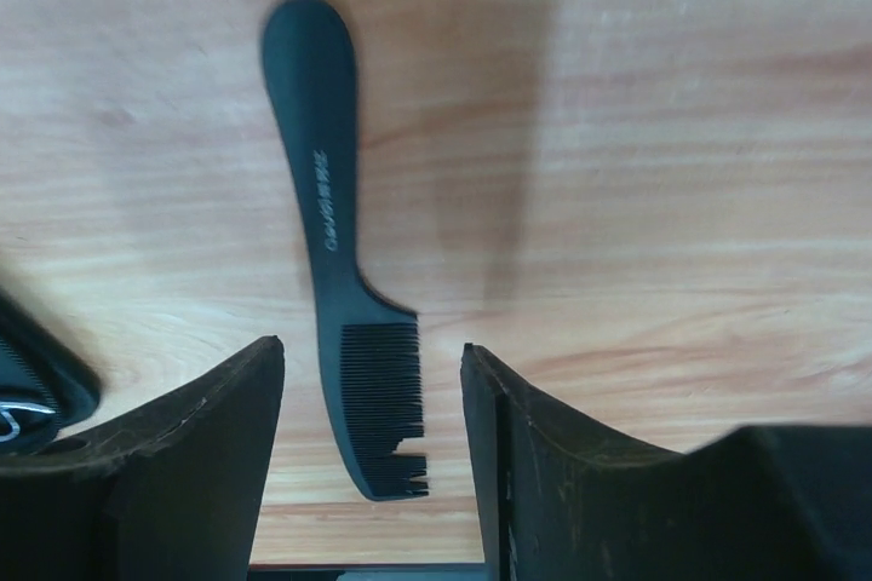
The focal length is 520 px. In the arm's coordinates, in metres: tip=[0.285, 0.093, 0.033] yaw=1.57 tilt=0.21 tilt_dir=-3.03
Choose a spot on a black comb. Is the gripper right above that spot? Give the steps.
Black comb: pixel (368, 357)
Where the gripper would land: (374, 305)
Gap right in the image ≈ -0.003 m
Gap up in the image ≈ -0.024 m
Image right, in the arm's axes = (cos(yaw), sin(yaw)) = (cos(1.57), sin(1.57)) = (0.001, 1.000)
Image up, in the arm's axes = (-sin(yaw), cos(yaw)) = (-1.000, 0.001)
Move = gap right · image right + gap up · image up = -0.003 · (0.001, 1.000) + (-0.024) · (-1.000, 0.001) = (0.024, -0.003) m
Goal = tip + move = (0.285, 0.093) + (0.024, -0.003) = (0.309, 0.090) m
Distance to move = √(0.024² + (-0.003)²) = 0.024 m
Lined up (within 0.02 m)? 0.024 ≥ 0.02, so no
